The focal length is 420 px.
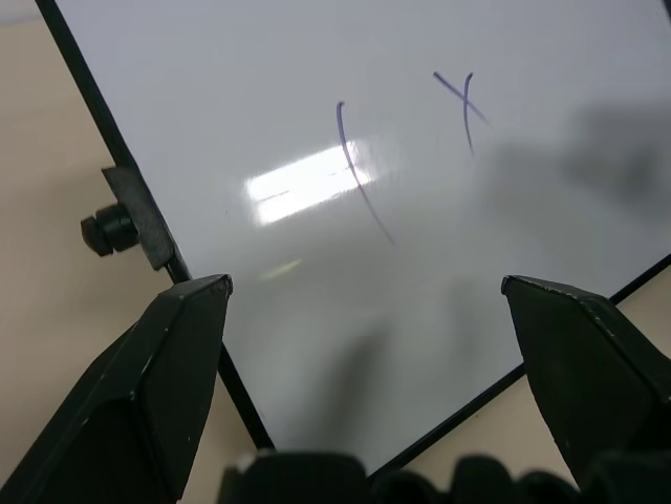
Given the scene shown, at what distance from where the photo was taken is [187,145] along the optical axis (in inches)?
5.30

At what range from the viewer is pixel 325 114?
154 millimetres

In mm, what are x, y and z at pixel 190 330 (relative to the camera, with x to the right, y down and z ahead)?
(-27, 14, 77)

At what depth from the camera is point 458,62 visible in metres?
0.175

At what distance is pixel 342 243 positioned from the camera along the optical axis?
0.149 m

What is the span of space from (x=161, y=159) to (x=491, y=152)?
129 mm

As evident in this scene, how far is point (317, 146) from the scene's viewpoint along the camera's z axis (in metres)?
0.151

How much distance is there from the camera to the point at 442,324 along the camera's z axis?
0.155 metres

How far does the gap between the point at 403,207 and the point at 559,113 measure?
9.4 centimetres

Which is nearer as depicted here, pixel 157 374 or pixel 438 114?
pixel 157 374

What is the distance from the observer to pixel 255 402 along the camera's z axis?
0.130 metres

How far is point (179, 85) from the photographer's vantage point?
136mm

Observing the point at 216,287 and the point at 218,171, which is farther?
the point at 218,171

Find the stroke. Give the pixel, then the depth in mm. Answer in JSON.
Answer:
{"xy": [342, 134], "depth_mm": 155}

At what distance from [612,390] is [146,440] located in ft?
0.243

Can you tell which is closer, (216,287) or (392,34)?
(216,287)

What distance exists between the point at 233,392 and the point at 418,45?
0.151 meters

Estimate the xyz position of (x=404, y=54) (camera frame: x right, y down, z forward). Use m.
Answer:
(0.028, -0.081, 0.168)
